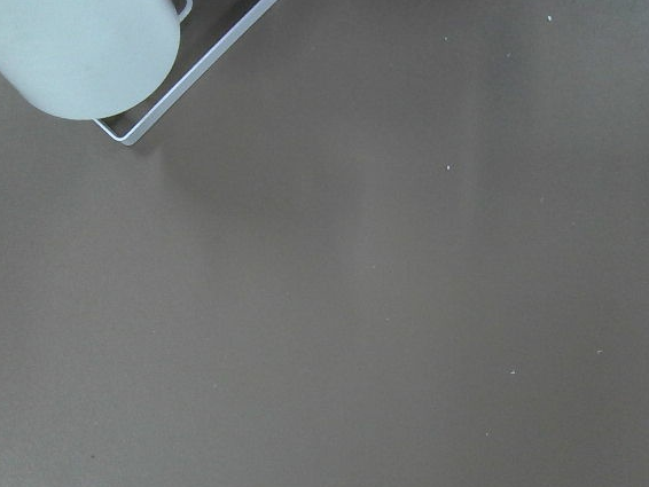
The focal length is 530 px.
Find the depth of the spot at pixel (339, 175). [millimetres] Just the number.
313
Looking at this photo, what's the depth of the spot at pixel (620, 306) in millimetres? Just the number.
319
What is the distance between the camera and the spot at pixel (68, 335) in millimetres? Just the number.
308
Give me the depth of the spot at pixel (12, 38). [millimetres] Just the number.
182
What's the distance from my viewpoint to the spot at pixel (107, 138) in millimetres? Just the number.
309
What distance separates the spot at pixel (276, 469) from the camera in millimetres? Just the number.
312
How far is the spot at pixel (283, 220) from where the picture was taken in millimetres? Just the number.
312
